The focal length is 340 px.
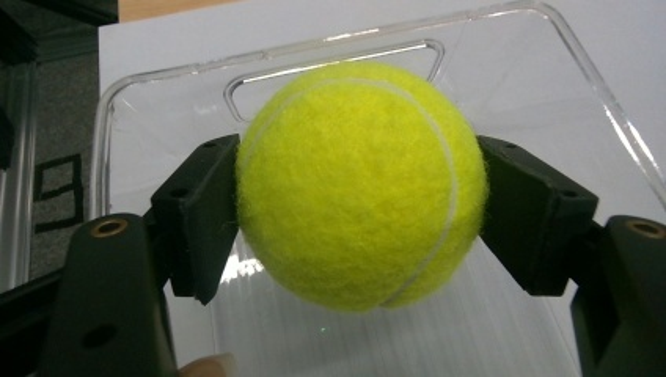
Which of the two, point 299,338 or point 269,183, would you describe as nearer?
point 269,183

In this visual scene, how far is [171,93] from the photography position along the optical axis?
0.403ft

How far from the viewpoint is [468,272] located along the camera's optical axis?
160 mm

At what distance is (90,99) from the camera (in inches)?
39.00

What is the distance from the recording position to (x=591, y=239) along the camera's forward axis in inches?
3.02

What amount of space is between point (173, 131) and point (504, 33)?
14.5 cm

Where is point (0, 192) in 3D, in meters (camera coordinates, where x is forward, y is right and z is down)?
(0.872, -0.855, 0.009)

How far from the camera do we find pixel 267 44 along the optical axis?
0.688ft

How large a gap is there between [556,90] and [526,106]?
2.3cm

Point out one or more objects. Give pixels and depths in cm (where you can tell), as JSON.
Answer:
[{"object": "yellow tennis ball", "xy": [358, 184], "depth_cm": 7.9}, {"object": "clear plastic tray", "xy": [550, 47]}]

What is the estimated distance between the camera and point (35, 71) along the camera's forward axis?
3.341ft

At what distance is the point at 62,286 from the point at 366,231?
5.9cm

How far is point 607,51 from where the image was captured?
206 mm

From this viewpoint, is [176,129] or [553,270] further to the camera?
[176,129]

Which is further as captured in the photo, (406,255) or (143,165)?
(143,165)

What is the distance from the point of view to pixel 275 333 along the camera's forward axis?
150 millimetres

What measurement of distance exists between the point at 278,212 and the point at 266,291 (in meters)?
0.084

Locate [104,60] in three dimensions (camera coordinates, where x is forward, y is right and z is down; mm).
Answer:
(211, -143, -80)
